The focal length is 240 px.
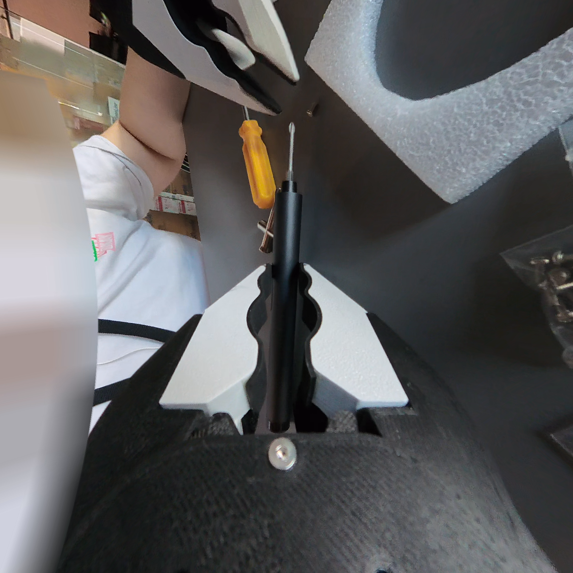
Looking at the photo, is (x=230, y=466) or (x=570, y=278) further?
(x=570, y=278)

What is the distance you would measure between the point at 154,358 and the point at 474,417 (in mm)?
115

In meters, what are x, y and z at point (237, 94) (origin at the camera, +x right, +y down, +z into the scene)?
(-0.030, -0.115, 0.144)

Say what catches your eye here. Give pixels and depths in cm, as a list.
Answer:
- black screwdriver (285,297): 14.3 cm

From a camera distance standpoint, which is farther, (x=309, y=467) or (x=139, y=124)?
(x=139, y=124)

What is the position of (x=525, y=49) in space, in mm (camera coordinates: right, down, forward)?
(76, -75, 76)

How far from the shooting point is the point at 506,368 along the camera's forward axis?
82mm

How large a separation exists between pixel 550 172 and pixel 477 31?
5.9 centimetres

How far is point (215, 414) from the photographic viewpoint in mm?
62

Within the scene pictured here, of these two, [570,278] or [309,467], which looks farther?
[570,278]

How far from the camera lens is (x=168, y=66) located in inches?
5.96

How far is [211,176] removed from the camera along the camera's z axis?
26.4 centimetres

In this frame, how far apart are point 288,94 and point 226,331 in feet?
0.55

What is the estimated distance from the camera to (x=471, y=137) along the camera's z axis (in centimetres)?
7.7

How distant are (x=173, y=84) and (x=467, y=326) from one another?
378 millimetres

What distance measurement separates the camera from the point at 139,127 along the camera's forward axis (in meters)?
0.32

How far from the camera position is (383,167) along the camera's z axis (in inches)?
4.48

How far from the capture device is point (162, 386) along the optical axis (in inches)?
2.67
